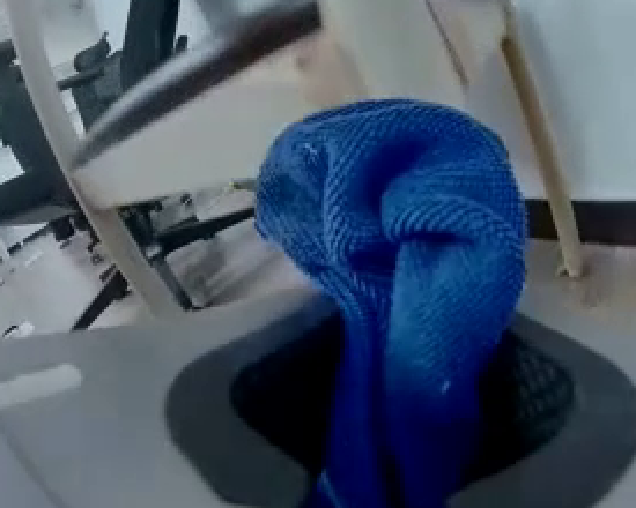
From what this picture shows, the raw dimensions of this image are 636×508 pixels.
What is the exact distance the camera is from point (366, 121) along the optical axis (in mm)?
74

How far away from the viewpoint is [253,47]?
10.8 centimetres

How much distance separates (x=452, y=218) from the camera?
2.59 inches

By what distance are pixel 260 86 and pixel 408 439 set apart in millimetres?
111

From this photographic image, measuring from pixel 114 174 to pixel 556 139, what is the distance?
1.572 ft

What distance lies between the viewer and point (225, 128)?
134 millimetres

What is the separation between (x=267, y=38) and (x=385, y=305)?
9.0 cm

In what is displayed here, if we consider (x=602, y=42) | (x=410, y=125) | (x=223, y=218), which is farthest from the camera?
(x=223, y=218)

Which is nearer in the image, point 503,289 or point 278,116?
point 503,289

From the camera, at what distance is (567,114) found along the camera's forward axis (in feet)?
1.10

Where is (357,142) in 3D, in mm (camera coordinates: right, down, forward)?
(8, -24, 75)

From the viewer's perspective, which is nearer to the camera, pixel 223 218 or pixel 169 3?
pixel 169 3

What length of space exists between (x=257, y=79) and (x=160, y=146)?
8.8 centimetres

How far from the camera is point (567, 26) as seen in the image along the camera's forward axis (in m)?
0.26

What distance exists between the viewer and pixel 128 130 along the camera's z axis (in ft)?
0.62

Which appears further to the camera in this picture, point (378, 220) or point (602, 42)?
point (602, 42)

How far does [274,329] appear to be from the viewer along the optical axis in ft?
0.28

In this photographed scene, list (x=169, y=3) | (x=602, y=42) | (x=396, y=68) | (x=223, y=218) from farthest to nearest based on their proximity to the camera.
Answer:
1. (x=223, y=218)
2. (x=169, y=3)
3. (x=602, y=42)
4. (x=396, y=68)

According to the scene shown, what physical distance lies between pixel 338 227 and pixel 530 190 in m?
0.50

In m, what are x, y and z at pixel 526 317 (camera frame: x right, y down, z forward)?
(0.049, 0.019, 0.080)

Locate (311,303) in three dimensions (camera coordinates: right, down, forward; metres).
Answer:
(-0.002, 0.013, 0.095)

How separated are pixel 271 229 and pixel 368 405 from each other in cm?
5.1

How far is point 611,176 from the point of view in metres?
0.34
